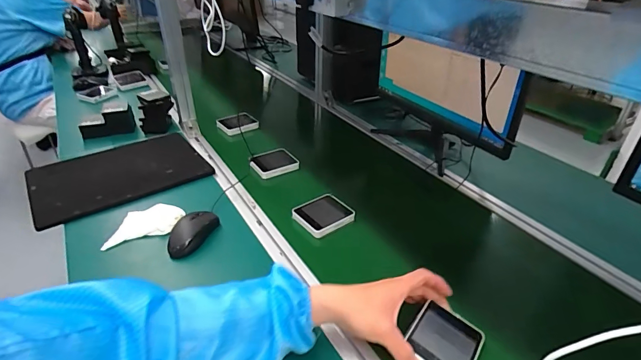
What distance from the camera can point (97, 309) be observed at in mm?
379

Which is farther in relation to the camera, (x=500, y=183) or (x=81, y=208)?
(x=500, y=183)

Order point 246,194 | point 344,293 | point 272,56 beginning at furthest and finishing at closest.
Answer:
point 272,56, point 246,194, point 344,293

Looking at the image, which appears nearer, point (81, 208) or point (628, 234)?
point (81, 208)

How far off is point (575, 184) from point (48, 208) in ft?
3.885

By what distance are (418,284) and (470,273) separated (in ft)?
1.113

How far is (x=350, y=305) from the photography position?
1.544 ft

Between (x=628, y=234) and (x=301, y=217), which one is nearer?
(x=301, y=217)

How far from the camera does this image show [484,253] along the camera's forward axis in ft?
2.572

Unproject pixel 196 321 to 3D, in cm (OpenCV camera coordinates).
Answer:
(-13.5, 15.3, 40.8)

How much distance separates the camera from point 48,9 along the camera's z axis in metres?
1.809

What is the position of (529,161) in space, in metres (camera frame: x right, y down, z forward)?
(0.539, -0.049, 0.967)

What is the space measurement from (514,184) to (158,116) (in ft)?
3.196

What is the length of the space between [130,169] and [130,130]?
0.227 m

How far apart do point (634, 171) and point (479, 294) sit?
0.352 metres

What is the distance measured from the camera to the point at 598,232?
871 millimetres

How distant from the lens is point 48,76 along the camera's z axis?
5.926 ft

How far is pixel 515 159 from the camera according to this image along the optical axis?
0.977 meters

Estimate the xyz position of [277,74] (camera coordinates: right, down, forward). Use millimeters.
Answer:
(-171, -418, 1492)

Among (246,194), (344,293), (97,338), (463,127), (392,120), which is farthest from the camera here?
(392,120)

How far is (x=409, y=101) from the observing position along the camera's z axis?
103.5cm

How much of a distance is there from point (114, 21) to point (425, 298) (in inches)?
72.73

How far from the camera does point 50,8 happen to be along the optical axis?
1.812 m
